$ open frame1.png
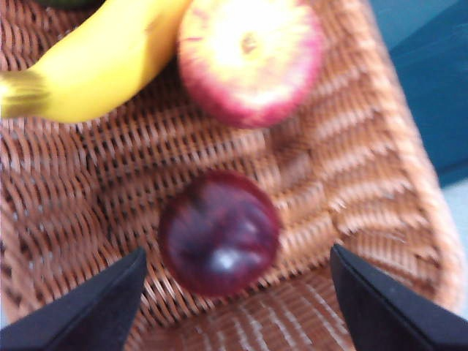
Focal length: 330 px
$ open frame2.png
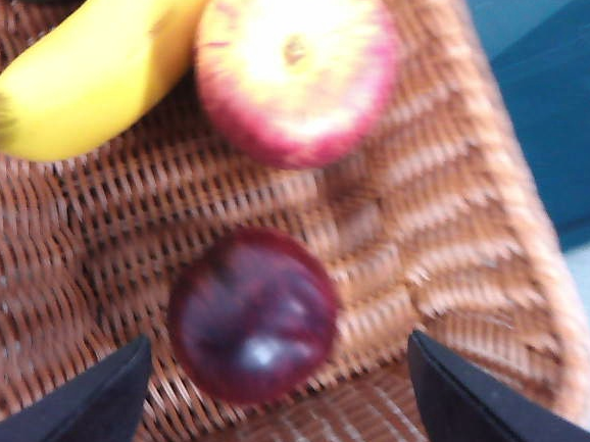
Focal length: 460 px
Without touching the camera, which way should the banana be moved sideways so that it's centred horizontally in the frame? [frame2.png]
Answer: right
